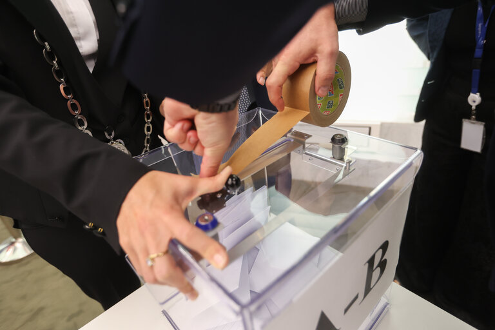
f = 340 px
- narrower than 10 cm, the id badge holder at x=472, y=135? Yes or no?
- yes
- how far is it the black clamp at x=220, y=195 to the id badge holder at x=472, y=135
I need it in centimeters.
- Estimated: 75.8 cm.
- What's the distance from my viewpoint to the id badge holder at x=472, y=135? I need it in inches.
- Estimated at 36.6 in.
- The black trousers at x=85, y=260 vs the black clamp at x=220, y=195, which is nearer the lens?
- The black clamp, it seems.
